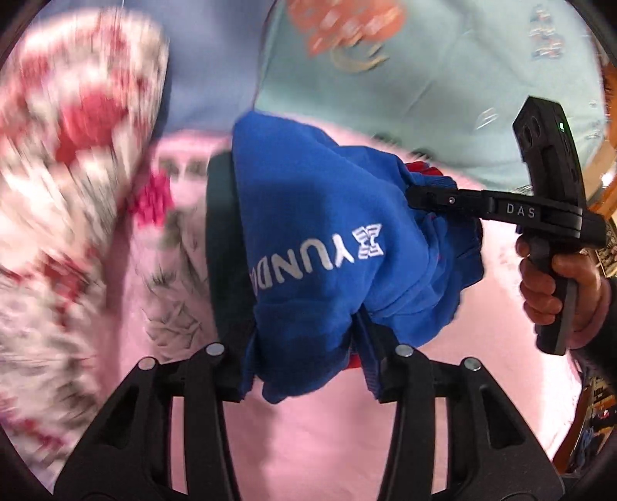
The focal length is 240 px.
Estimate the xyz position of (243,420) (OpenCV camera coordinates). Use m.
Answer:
(-0.051, 0.138, 0.147)

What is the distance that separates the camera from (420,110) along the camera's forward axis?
0.316 metres

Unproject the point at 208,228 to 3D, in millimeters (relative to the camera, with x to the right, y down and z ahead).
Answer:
(-76, -13, 172)

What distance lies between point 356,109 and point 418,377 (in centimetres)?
37.6

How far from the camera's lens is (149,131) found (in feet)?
0.586

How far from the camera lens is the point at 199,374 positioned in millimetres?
62

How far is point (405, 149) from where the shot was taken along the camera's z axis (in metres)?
0.362

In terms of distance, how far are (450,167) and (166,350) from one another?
0.509m

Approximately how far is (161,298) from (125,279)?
0.046 meters

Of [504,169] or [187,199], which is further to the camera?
[504,169]

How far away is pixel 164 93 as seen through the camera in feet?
0.667

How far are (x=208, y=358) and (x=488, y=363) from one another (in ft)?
1.233

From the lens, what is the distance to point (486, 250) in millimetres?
357

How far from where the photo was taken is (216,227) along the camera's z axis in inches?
6.75

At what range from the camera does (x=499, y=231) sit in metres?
0.416

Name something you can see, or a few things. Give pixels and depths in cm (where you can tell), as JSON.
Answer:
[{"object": "blue-grey sheet", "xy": [208, 58], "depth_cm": 19.0}, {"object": "red-and-white floral quilt", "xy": [64, 174]}, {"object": "pink bedspread", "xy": [346, 442], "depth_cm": 15.8}]

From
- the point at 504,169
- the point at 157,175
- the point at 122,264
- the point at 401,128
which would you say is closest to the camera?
the point at 122,264

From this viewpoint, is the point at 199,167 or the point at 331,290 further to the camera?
the point at 199,167
